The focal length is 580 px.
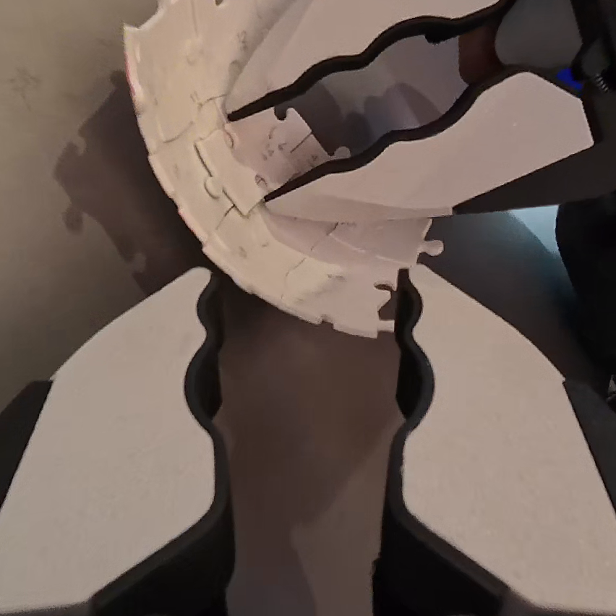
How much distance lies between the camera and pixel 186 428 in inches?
3.28

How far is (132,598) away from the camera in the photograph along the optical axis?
0.209 ft

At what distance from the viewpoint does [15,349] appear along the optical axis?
126 mm

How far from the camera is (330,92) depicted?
0.741ft

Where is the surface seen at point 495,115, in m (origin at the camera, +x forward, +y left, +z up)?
(0.155, -0.050, 0.051)

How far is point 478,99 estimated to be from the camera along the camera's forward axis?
154 mm

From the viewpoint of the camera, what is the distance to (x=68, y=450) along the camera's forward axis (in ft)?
0.263

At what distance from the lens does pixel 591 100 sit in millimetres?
151

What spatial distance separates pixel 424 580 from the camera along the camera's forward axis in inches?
2.76

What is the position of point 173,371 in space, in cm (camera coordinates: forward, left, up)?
(9.4, 2.1, -1.0)

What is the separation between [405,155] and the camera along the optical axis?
160 mm
